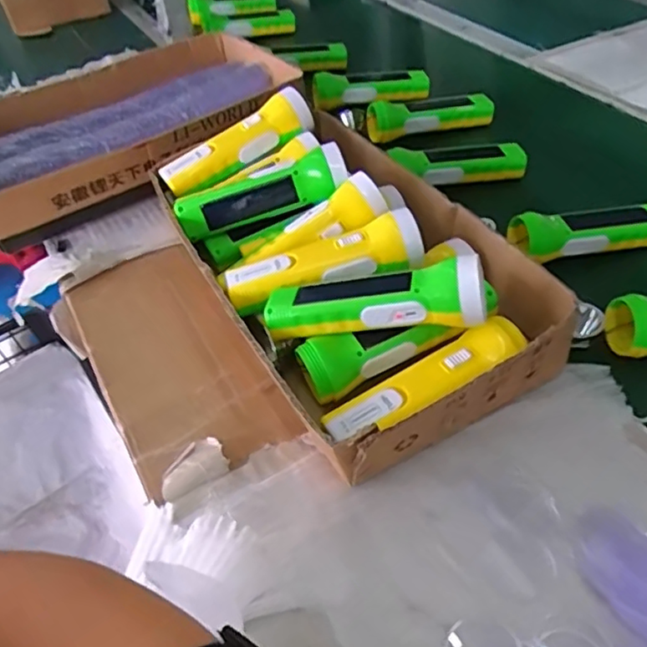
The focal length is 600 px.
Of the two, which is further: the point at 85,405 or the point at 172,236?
the point at 85,405

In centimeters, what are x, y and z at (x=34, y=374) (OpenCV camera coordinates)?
(-52.5, 9.3, 109.5)

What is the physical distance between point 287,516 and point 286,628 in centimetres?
7.5

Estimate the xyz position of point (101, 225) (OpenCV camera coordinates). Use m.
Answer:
(-0.254, -0.112, 0.689)

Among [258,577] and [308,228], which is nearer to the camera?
[258,577]

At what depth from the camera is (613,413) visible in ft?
1.50

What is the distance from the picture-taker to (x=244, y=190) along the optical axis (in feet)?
1.89

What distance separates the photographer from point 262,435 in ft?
1.54

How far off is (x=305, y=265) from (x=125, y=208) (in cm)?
29.7

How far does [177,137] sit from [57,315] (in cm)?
23.5

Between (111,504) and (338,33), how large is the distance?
125.8 centimetres

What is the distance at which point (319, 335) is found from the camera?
466mm

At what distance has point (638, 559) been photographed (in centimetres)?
35.8

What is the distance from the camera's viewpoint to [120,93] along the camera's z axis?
0.79 meters

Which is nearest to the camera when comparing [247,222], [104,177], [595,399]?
[595,399]

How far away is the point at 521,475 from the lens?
0.43m

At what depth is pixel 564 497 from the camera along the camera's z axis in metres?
0.41

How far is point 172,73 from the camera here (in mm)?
824

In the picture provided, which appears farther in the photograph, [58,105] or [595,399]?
[58,105]

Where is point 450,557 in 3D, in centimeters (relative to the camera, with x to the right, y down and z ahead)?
(8.4, 15.5, 39.8)

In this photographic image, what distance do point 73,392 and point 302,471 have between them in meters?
0.76

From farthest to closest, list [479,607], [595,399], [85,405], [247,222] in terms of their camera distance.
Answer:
[85,405] > [247,222] > [595,399] > [479,607]

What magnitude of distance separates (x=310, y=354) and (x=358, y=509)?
4.67 inches
